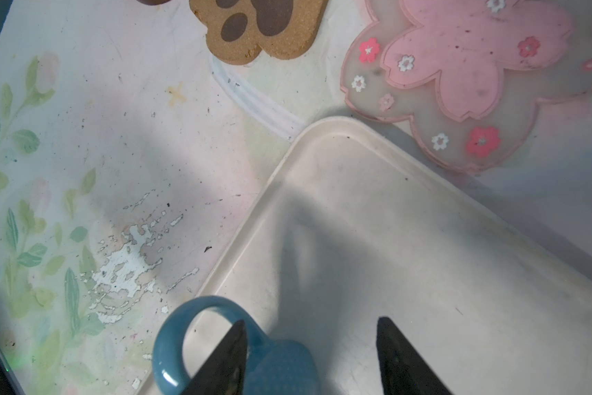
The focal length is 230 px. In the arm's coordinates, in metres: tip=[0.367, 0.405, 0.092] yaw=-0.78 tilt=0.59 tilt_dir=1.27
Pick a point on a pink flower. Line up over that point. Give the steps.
Pink flower: at (484, 140)
Where the gripper would land: (338, 278)
Gap right in the image ≈ 0.091 m
Gap up in the image ≈ 0.086 m
Image right, in the arm's axes = (cos(yaw), sin(yaw)) = (cos(-0.78), sin(-0.78)) = (0.711, -0.703)
Image up, in the arm's axes = (-sin(yaw), cos(yaw)) = (0.703, 0.711)
Move = gap right * image right + gap up * image up = 0.091 * (0.711, -0.703) + 0.086 * (0.703, 0.711) = (0.125, -0.003) m
Target = tip + move = (0.367, 0.405) + (0.125, -0.003) = (0.492, 0.402) m
Length of the move = sqrt(0.125^2 + (-0.003)^2) = 0.125 m
Lined up before moving (within 0.02 m)? 0.125 >= 0.02, so no
